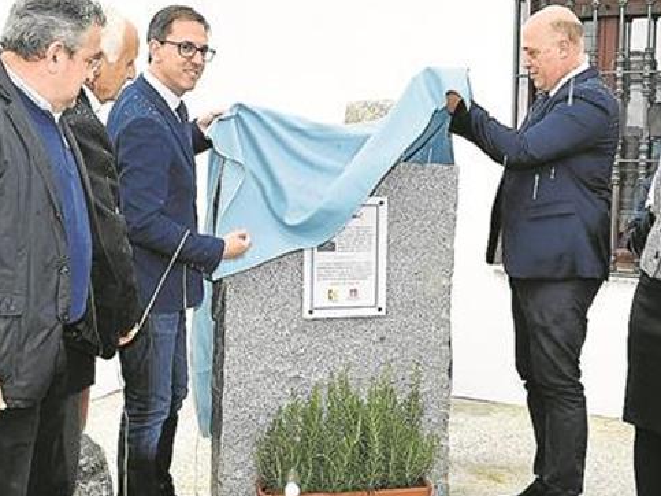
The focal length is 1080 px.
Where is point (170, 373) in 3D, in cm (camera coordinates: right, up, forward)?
(-51, -40, 347)

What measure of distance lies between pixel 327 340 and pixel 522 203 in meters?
0.83

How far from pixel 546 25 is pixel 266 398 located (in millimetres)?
1585

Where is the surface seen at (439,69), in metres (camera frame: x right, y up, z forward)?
(0.37, 0.60, 3.63)

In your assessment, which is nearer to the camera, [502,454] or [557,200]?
[557,200]

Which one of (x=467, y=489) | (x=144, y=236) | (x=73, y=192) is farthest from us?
(x=467, y=489)

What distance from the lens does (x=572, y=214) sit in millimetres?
3566

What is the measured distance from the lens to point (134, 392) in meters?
3.43

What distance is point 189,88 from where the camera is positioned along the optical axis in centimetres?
349

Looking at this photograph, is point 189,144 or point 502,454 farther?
point 502,454

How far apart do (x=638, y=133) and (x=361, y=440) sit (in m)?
2.62

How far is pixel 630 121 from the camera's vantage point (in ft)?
17.9

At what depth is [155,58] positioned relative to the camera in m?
3.42

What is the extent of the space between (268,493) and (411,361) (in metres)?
0.72

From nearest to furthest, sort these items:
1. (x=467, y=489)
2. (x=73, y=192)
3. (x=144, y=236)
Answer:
(x=73, y=192), (x=144, y=236), (x=467, y=489)

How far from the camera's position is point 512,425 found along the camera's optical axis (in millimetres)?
5331

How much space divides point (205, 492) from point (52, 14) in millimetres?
2377

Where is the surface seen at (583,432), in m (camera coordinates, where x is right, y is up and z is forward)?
(0.86, -0.63, 3.64)

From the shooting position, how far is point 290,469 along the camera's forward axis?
3588 mm

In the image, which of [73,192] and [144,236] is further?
[144,236]

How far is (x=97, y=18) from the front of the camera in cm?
248

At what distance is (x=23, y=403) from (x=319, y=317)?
156cm

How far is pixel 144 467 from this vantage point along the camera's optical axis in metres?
3.44
